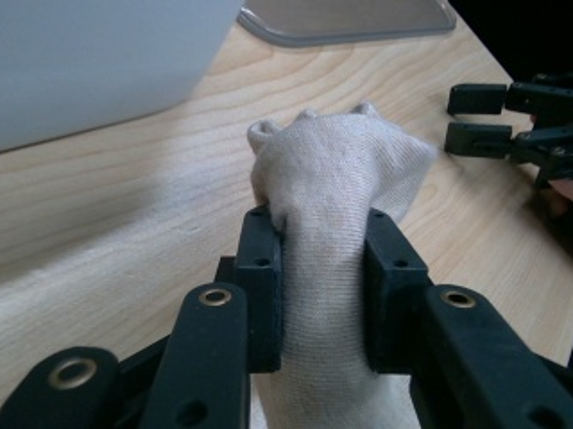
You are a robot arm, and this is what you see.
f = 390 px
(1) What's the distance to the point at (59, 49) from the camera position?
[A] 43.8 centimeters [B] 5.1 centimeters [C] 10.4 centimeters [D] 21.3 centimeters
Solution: C
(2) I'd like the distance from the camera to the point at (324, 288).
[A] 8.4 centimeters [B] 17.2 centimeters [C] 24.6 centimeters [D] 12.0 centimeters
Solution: A
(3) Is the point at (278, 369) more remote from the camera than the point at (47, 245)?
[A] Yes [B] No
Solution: B
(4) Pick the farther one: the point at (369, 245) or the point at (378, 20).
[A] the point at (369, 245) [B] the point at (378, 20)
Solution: B
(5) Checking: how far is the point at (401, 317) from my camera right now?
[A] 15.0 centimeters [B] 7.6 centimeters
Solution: B
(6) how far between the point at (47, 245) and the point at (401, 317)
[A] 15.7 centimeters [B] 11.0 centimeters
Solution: B
